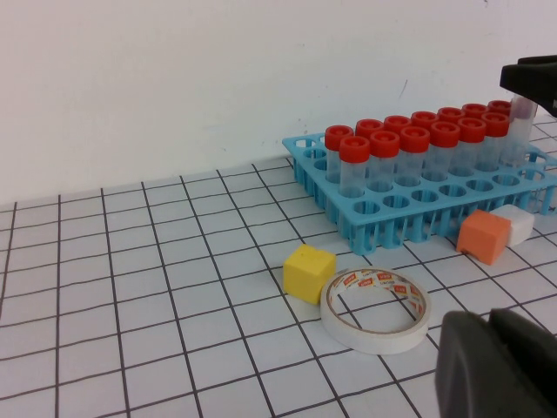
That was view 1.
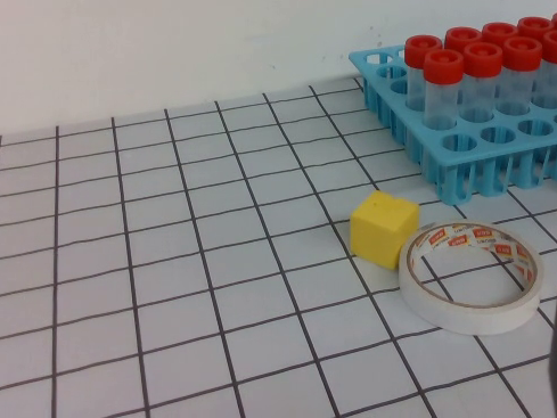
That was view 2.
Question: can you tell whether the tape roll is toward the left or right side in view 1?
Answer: right

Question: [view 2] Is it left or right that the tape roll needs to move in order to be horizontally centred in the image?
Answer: left

